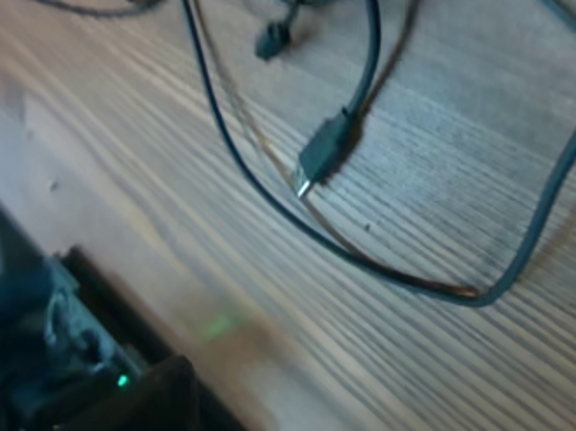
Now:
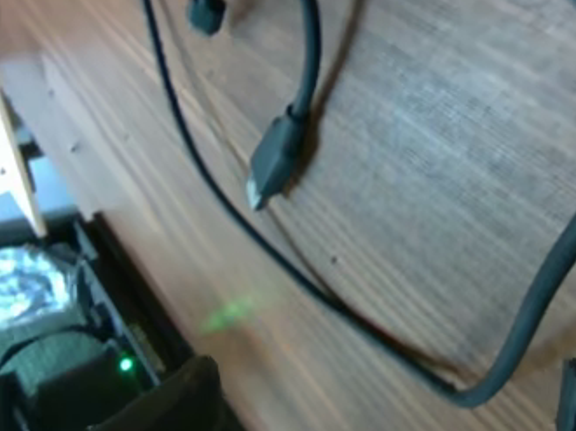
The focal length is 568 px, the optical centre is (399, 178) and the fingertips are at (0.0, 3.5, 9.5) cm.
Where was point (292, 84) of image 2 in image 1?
[342, 93]
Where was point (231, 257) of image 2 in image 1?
[253, 251]
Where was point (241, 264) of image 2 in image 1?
[264, 255]
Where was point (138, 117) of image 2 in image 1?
[157, 141]
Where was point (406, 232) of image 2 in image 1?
[435, 190]
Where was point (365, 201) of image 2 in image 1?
[400, 173]
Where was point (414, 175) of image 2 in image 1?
[444, 146]
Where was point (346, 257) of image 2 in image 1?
[379, 222]
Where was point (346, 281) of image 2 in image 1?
[377, 243]
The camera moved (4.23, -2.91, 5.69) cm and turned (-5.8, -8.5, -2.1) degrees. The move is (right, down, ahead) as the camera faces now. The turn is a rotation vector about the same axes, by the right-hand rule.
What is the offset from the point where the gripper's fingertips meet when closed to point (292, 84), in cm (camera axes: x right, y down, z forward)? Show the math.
Same point in image 1: (342, 93)
Lens distortion: small
Without the rotation = (342, 93) rotated by (5.8, 8.5, 2.1) degrees = (431, 33)
Shift in x = 431 - 292 = 139 px
Pixels from centre = 431 - 399 = 32 px
Depth = (focal length · move right - pixels from centre · move ahead) / shift = (568 · 4.23 - 32 · 5.69) / 139 = (2402.64 - 182.08) / 139 = 2220.56 / 139 = 16.0 cm
Right of the camera = (x - centre x) · depth / focal length = (292 - 399) · 16.0 / 568 = -3.0 cm
Down from the camera = (y - centre y) · depth / focal length = (84 - 178) · 16.0 / 568 = -2.6 cm
From the fingertips = (right, down, depth) - fingertips = (-3.0, -2.6, 16.0) - (0.0, 3.5, 9.5) = (-3.0, -6.1, 6.5) cm
Between the fingers? no
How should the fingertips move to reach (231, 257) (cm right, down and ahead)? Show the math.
Same point in image 1: (253, 251)
Lens distortion: small
Without the rotation = (253, 251) rotated by (5.8, 8.5, 2.1) degrees = (339, 188)
Shift in x = 339 - 231 = 108 px
Pixels from centre = 339 - 399 = -60 px
Depth = (focal length · move right - pixels from centre · move ahead) / shift = (568 · 4.23 - (-60) · 5.69) / 108 = (2402.64 - (-341.4)) / 108 = 2744.04 / 108 = 25.4 cm
Right of the camera = (x - centre x) · depth / focal length = (231 - 399) · 25.4 / 568 = -7.5 cm
Down from the camera = (y - centre y) · depth / focal length = (257 - 178) · 25.4 / 568 = 3.5 cm
From the fingertips = (right, down, depth) - fingertips = (-7.5, 3.5, 25.4) - (0.0, 3.5, 9.5) = (-7.5, 0.0, 15.9) cm
Between the fingers? no
